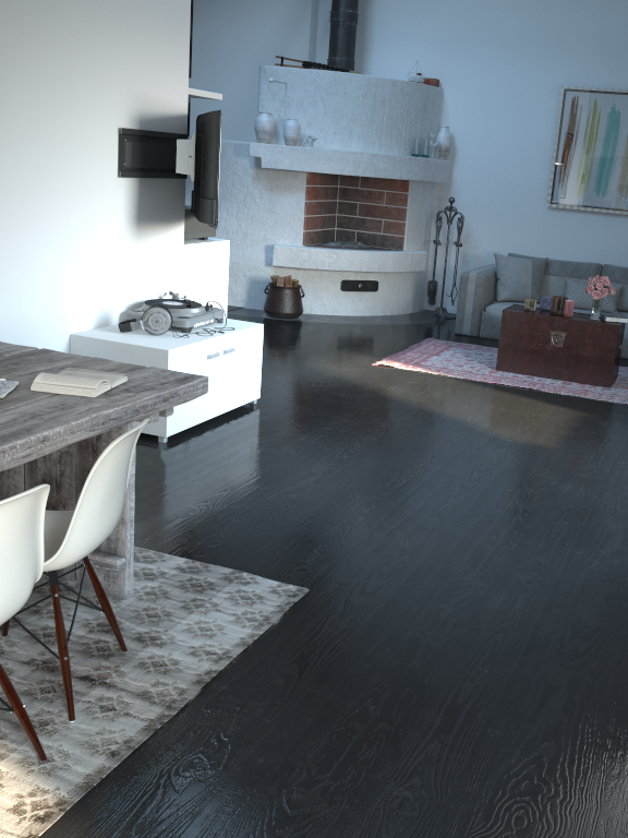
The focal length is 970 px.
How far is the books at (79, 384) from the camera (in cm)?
303.3
